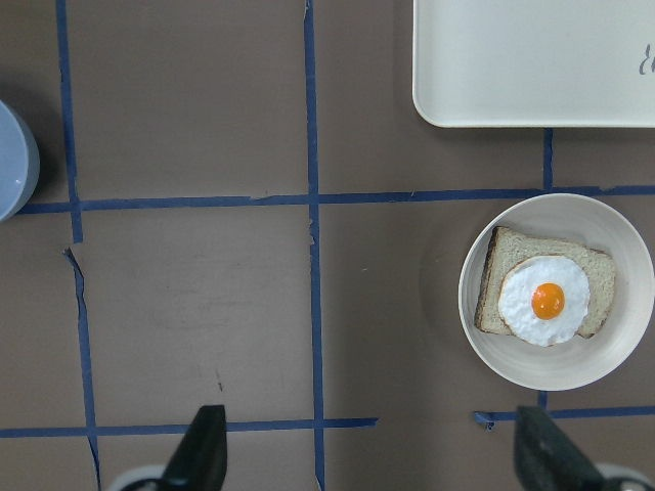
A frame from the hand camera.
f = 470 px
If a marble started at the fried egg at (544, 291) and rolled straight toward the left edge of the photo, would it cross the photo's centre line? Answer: Yes.
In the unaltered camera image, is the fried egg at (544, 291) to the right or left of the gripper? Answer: Right.
